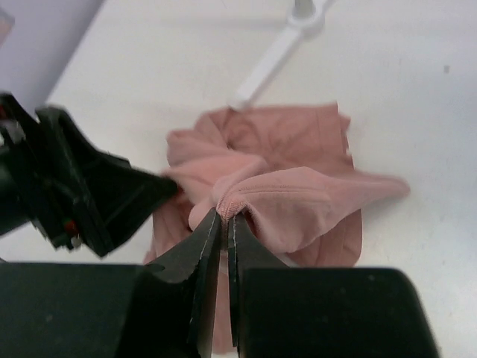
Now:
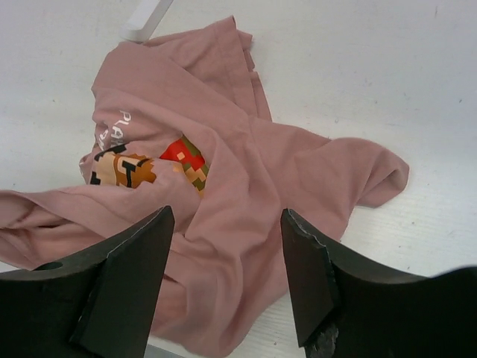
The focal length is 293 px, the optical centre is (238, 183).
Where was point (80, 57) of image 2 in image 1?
[186, 115]
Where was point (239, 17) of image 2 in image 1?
[337, 97]
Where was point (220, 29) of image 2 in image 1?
[323, 113]
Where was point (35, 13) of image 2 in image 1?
[152, 71]
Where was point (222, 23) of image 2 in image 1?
[325, 108]
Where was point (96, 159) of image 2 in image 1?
moved
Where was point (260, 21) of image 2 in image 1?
[357, 103]
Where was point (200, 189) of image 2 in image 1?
hidden
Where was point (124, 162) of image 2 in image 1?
moved
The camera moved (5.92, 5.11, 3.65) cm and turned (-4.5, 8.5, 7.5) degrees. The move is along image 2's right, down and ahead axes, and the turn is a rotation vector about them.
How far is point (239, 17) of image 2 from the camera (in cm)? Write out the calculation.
Match in image 1: (337, 97)
Lens distortion: small
With the camera's turn undone = (337, 97) rotated by (4.5, -8.5, -7.5) degrees = (279, 66)
Parallax in y = 66 − 17 = 49 px
Pixels from centre = 66 − 183 = -117 px
Depth = (focal length × move down − pixels from centre × move ahead) / parallax = (293 × 5.11 − (-117) × 3.65) / 49 = (1497.23 − (-427.05)) / 49 = 1924.28 / 49 = 39.3 cm
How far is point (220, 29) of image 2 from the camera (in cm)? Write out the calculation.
Match in image 1: (323, 113)
Lens distortion: small
With the camera's turn undone = (323, 113) rotated by (4.5, -8.5, -7.5) degrees = (268, 83)
Parallax in y = 83 − 29 = 54 px
Pixels from centre = 83 − 183 = -100 px
Depth = (focal length × move down − pixels from centre × move ahead) / parallax = (293 × 5.11 − (-100) × 3.65) / 54 = (1497.23 − (-365)) / 54 = 1862.23 / 54 = 34.5 cm
